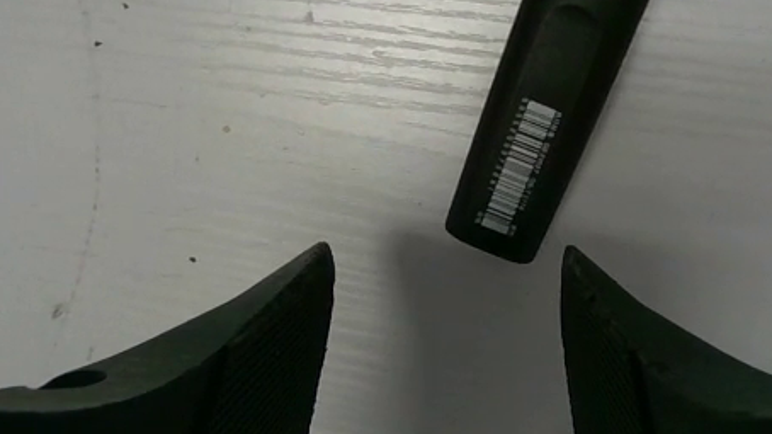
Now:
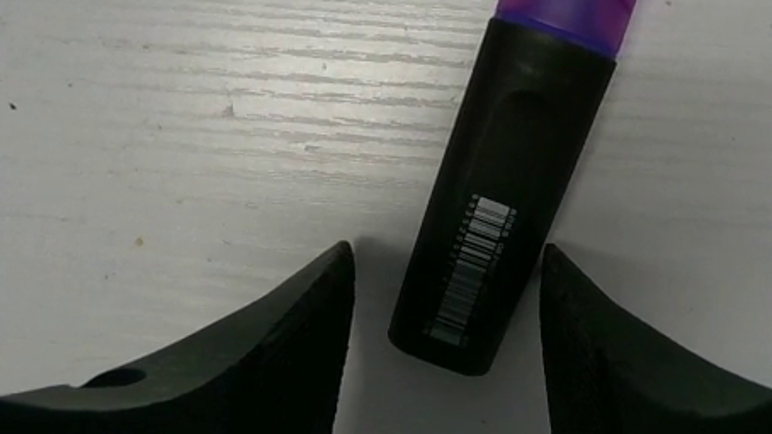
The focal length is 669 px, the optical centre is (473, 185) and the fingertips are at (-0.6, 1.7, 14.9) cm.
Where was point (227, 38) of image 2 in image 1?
out of view
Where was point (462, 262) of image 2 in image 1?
[512, 159]
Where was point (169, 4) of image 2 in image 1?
out of view
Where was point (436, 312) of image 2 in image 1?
[487, 204]
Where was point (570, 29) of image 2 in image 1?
out of view
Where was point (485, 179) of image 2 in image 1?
[534, 84]
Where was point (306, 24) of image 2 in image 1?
out of view
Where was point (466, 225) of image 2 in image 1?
[516, 126]
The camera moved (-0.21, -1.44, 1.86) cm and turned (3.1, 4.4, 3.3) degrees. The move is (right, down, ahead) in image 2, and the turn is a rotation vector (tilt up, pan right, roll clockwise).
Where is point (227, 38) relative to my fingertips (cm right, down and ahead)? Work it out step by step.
Match in image 1: out of view, so can't triangulate
Depth by eye: about 15.0 cm
Right of the camera = (x - centre x) * depth / focal length = (227 - 473) * 15.0 / 669 = -5.5 cm
Down from the camera = (y - centre y) * depth / focal length = (38 - 185) * 15.0 / 669 = -3.3 cm
Offset = (right, down, depth) - fingertips = (-5.5, -3.3, 15.0) - (-0.6, 1.7, 14.9) = (-4.9, -5.0, 0.1) cm
Would the fingertips close on that exact spot? no
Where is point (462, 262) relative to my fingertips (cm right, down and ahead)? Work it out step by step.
Match in image 1: (512, 159)
Lens distortion: small
Corrected for the turn = (512, 159) rotated by (-3.1, -4.4, -3.3) degrees = (460, 195)
Parallax in y = 195 - 262 = -67 px
Pixels from centre = 195 - 185 = 10 px
Depth = (focal length * move down - pixels from centre * move ahead) / parallax = (669 * (-1.44) - 10 * 1.86) / (-67) = (-963.36 - 18.6) / (-67) = -981.96 / (-67) = 14.7 cm
Right of the camera = (x - centre x) * depth / focal length = (462 - 473) * 14.7 / 669 = -0.2 cm
Down from the camera = (y - centre y) * depth / focal length = (262 - 185) * 14.7 / 669 = 1.7 cm
Offset = (right, down, depth) - fingertips = (-0.2, 1.7, 14.7) - (-0.6, 1.7, 14.9) = (0.4, 0.0, -0.2) cm
Would the fingertips close on that exact spot? yes
